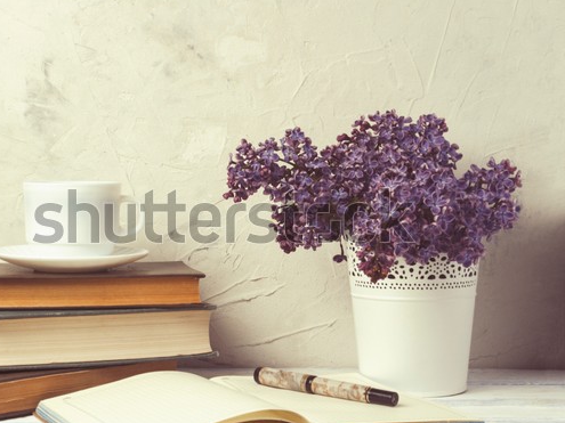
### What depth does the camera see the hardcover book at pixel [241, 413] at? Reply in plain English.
The estimated depth of the hardcover book at pixel [241, 413] from the camera is 891 millimeters.

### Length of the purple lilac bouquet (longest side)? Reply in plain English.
The longest visible dimension of the purple lilac bouquet is 239 millimeters.

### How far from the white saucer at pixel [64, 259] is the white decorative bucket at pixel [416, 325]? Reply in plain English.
Measured in 3D, the distance from the white decorative bucket at pixel [416, 325] to the white saucer at pixel [64, 259] is 297 millimeters.

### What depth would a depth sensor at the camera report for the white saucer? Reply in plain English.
In this image, the depth of the white saucer is roughly 1047 millimeters.

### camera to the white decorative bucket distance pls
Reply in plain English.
In camera coordinates, the white decorative bucket has a depth of 1047 millimeters.

